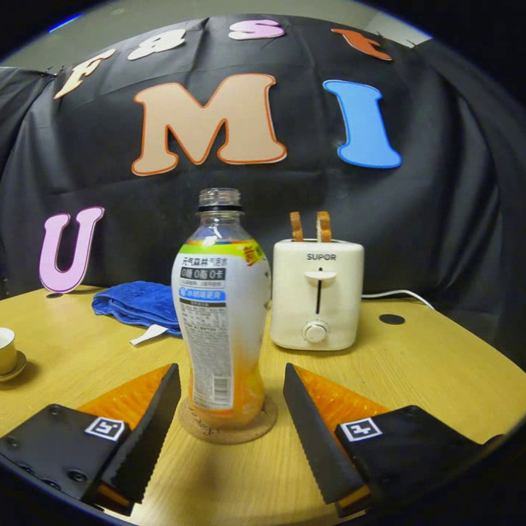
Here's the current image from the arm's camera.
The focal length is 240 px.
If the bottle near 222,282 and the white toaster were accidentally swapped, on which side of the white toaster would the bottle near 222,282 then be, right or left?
right
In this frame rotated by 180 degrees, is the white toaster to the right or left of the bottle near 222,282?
left
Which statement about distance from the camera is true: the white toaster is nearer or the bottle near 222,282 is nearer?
the bottle is nearer
